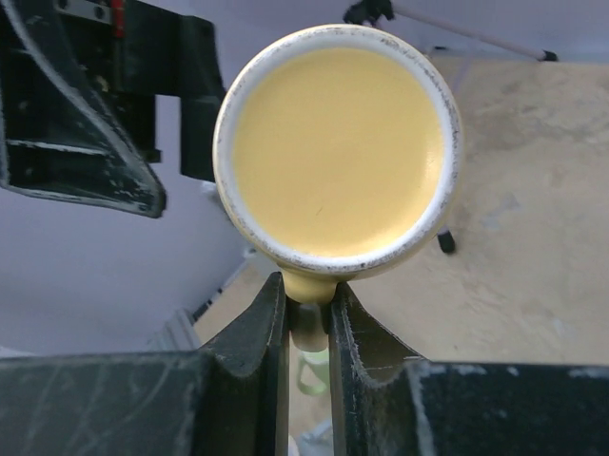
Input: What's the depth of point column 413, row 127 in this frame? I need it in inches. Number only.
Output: 3.5
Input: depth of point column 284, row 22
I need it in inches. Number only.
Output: 27.9
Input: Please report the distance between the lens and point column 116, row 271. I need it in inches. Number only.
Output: 28.7
